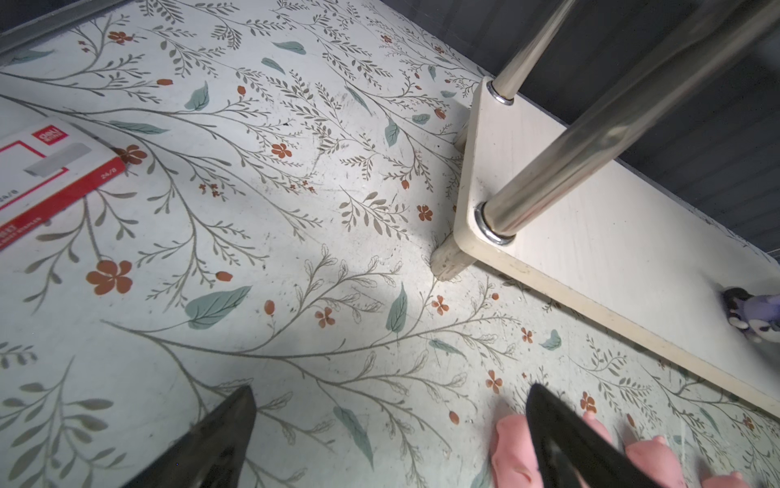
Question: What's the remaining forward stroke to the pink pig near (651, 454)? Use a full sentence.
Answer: The forward offset of the pink pig near (651, 454) from the gripper's fingertips along the approach axis is 5.0cm.

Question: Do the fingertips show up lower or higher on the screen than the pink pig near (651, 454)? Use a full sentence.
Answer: The fingertips are higher in the photo.

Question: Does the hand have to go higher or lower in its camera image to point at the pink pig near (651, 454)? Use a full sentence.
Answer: To point right at the pink pig near (651, 454), the image-frame shift for the gripper is down.

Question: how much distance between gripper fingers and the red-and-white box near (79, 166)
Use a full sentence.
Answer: The red-and-white box lies roughly 19.3cm from the fingertips.

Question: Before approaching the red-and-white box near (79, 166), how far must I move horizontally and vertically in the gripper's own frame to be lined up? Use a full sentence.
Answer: In the tool frame, pointing the fingers straight at the red-and-white box near (79, 166) calls for a shift of 16.3cm left and 5.7cm up.

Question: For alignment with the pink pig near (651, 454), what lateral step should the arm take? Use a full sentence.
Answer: Measured sideways from the fingers, the position of the pink pig near (651, 454) is 19.1cm right.

